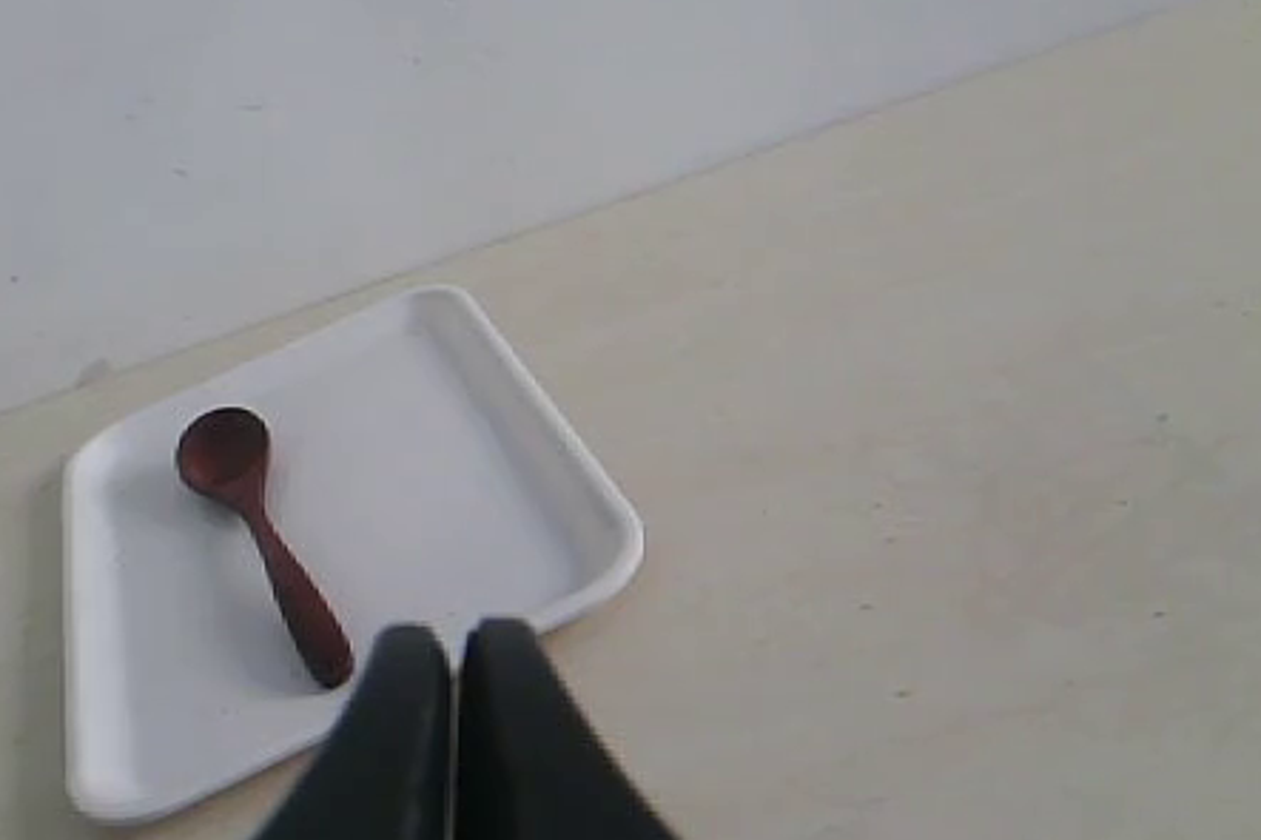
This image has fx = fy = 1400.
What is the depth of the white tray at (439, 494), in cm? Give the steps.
Real size ≈ 19.5 cm
Edge pixels: (69, 653), (561, 416)
Apparent size = √((561 - 69)² + (653 - 416)²) = 546 px
Depth = focal length × real size / apparent size = 1400 × 19.5 / 546 = 50.0 cm
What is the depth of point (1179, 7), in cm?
65.5
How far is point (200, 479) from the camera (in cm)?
56.5
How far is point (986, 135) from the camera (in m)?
0.618
